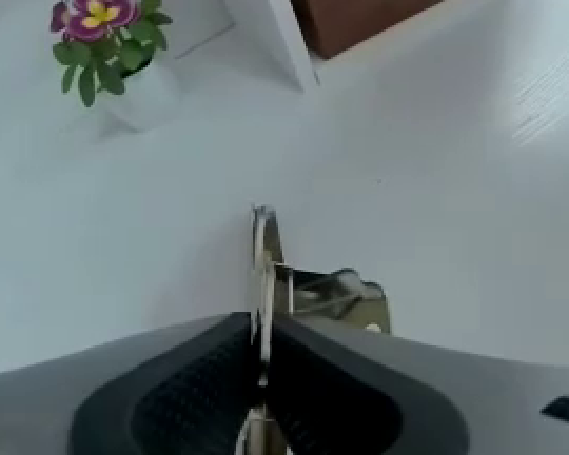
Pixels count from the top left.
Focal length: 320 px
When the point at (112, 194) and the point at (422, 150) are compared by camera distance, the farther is the point at (112, 194).
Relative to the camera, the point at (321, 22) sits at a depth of 8.2 inches.
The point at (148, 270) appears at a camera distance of 7.8 inches.
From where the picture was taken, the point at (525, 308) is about 5.3 inches away.
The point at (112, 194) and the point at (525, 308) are 11.4 inches apart.
